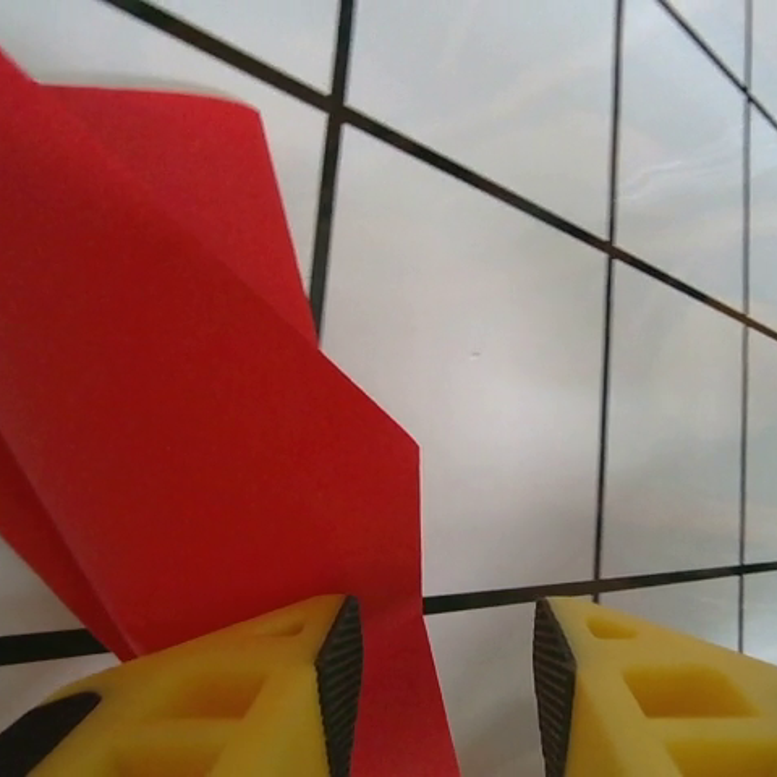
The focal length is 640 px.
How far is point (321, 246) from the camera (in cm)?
12.5
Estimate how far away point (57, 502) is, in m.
0.09
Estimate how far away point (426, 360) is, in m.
0.14
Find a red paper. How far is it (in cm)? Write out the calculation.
Location: (220, 481)
Endpoints: (49, 514), (275, 309)
Size in pixels = √((275 - 49)² + (514 - 309)²) = 305 px
Real size ≈ 4.5 cm
Depth = focal length × real size / size in pixels = 640 × 4.5 / 305 = 9.4 cm
